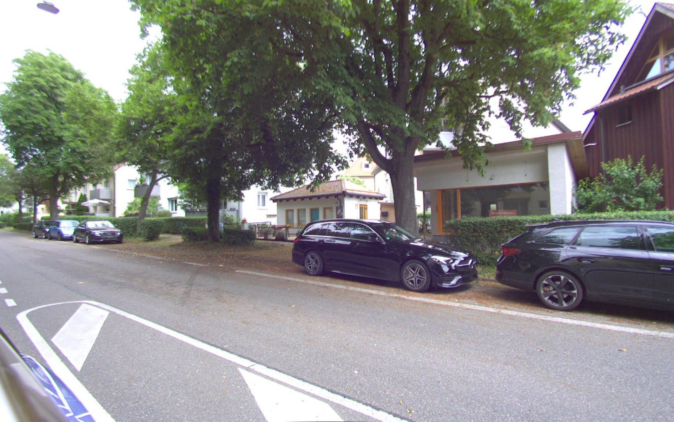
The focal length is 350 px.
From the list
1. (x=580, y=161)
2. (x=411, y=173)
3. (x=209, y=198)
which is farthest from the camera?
(x=209, y=198)

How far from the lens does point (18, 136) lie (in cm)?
3000

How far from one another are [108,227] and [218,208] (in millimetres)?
9149

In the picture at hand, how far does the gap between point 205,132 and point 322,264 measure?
25.6ft

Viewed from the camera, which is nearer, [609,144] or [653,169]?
[653,169]

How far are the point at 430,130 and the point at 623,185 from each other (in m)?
7.65

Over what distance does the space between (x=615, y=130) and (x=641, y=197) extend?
3905 millimetres

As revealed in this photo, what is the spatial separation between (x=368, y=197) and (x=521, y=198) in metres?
8.94

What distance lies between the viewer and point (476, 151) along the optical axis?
959 cm

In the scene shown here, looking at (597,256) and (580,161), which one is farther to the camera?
(580,161)

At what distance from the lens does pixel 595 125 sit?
47.6 ft

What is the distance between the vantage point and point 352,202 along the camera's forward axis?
72.8ft

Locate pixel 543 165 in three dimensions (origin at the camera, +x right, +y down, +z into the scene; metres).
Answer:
(7.77, -1.56, 12.82)

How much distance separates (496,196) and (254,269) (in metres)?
13.8

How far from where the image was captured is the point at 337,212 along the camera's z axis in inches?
849

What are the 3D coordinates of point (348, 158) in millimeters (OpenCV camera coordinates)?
(796, -2316, 16434)

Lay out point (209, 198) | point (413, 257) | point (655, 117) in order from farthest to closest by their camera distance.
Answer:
point (209, 198) → point (655, 117) → point (413, 257)

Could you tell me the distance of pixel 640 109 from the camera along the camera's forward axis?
12787 mm

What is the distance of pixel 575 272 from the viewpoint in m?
5.59

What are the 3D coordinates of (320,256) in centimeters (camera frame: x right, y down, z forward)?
(-28, 113, 871)

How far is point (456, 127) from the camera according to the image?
10.7 m

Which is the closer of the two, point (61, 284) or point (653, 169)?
point (61, 284)

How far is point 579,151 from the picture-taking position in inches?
505
